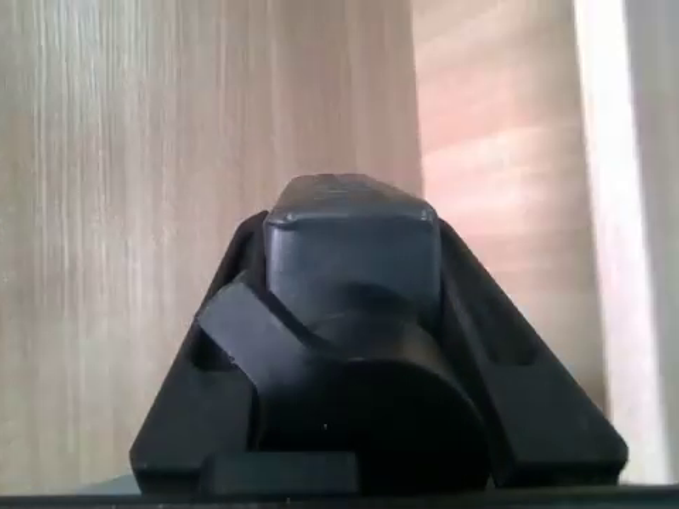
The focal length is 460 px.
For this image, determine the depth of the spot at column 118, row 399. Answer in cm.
It's 30.9 centimeters away.
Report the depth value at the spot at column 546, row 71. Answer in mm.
Around 474 millimeters.
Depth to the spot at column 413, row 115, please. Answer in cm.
That's 56.9 centimeters.
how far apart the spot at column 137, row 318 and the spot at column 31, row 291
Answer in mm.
71 millimeters
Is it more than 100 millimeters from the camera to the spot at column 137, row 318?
Yes
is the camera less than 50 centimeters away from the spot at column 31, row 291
Yes
